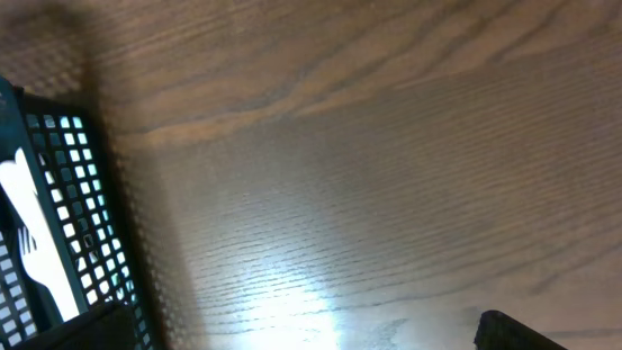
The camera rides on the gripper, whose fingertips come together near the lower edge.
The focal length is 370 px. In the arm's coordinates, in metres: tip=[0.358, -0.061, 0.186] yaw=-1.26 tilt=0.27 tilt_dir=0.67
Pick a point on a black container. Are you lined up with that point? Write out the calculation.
Black container: pixel (1, 308)
Spot straight below the gripper: (327, 201)
Error right in the picture ~ -0.265 m
Error up in the picture ~ -0.089 m
Picture right, in the arm's axes = (cos(yaw), sin(yaw)) = (cos(-1.26), sin(-1.26)) = (0.306, -0.952)
Picture up, in the arm's axes = (-sin(yaw), cos(yaw)) = (0.952, 0.306)
Move = error right * picture right + error up * picture up = -0.265 * (0.306, -0.952) + (-0.089) * (0.952, 0.306) = (-0.166, 0.225) m
New position = tip + move = (0.358, -0.061) + (-0.166, 0.225) = (0.192, 0.164) m
Distance to move = sqrt((-0.166)**2 + 0.225**2) = 0.280 m
Lined up (within 0.02 m)? 0.280 >= 0.02, so no
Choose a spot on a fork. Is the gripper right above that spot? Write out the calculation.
Fork: pixel (43, 269)
Spot straight below the gripper: (327, 201)
Error right in the picture ~ -0.246 m
Error up in the picture ~ -0.064 m
Picture right, in the arm's axes = (cos(yaw), sin(yaw)) = (cos(-1.26), sin(-1.26)) = (0.306, -0.952)
Picture up, in the arm's axes = (-sin(yaw), cos(yaw)) = (0.952, 0.306)
Move = error right * picture right + error up * picture up = -0.246 * (0.306, -0.952) + (-0.064) * (0.952, 0.306) = (-0.136, 0.215) m
New position = tip + move = (0.358, -0.061) + (-0.136, 0.215) = (0.222, 0.154) m
Distance to move = sqrt((-0.136)**2 + 0.215**2) = 0.254 m
Lined up (within 0.02 m)? 0.254 >= 0.02, so no
